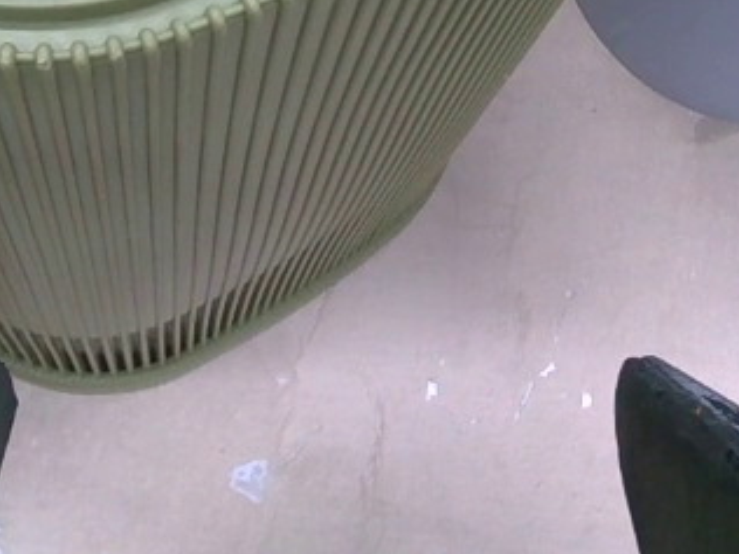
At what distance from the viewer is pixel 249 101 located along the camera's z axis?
0.168 meters

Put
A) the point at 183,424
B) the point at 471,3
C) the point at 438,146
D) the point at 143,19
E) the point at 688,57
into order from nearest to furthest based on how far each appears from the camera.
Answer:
the point at 143,19 → the point at 471,3 → the point at 438,146 → the point at 183,424 → the point at 688,57

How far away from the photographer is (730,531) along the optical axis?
0.107m

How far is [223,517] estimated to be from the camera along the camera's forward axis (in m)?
0.413

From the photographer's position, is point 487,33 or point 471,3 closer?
point 471,3

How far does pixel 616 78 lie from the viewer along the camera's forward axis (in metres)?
0.486

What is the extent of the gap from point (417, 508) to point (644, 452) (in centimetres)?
30.4

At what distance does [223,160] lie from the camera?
19.1 centimetres

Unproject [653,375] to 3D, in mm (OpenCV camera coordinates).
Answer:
(38, 13, 135)

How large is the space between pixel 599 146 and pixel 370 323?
143 mm

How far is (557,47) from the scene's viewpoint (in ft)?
1.585

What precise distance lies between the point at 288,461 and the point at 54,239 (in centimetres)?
23.5

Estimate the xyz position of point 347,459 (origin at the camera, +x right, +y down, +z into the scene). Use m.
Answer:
(-0.009, 0.076, 0.427)

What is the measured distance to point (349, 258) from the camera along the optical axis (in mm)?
420

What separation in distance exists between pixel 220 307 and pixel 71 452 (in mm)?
111

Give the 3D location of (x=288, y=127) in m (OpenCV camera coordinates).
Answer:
(-0.016, -0.029, 0.193)

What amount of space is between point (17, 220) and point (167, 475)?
237 mm

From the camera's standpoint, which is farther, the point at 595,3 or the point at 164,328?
the point at 595,3

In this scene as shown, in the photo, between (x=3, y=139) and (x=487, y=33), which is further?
(x=487, y=33)

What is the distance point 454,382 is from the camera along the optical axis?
443 millimetres

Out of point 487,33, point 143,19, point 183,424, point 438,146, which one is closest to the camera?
point 143,19

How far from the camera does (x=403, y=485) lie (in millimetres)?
430

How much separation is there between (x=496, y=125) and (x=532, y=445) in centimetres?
14.6
